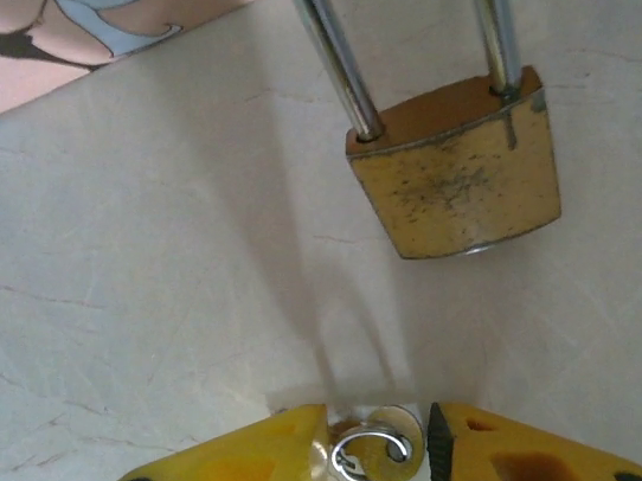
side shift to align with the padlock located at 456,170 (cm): 1.1 to the right
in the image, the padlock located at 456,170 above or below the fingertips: above
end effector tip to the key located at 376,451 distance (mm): 7
